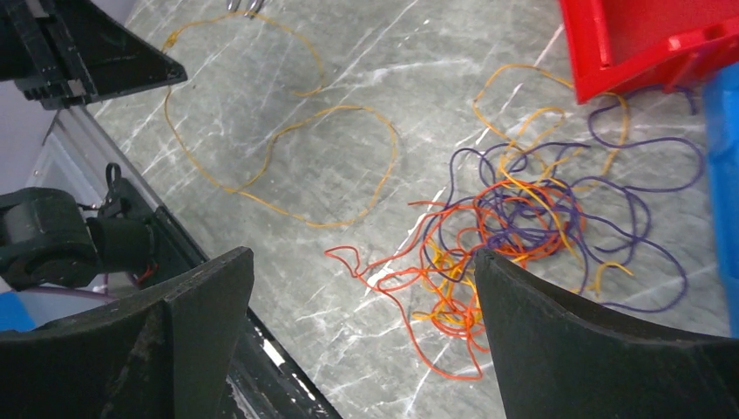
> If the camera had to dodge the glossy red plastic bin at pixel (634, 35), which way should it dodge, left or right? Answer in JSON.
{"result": "left"}
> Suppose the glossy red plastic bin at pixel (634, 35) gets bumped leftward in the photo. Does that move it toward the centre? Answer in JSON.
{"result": "yes"}
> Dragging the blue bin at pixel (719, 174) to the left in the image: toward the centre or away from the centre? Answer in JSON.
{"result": "toward the centre"}
